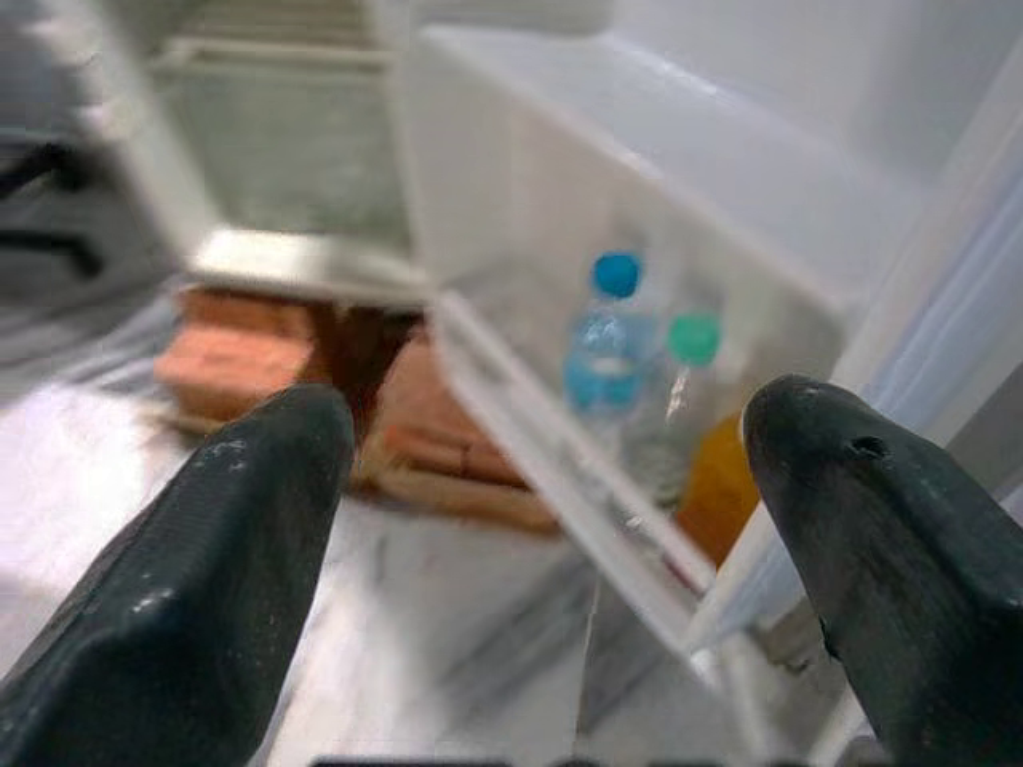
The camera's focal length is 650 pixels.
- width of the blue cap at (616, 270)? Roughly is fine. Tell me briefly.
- About 0.03 meters across.
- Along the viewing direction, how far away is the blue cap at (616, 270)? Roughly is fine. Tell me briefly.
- Depth: 0.40 meters.
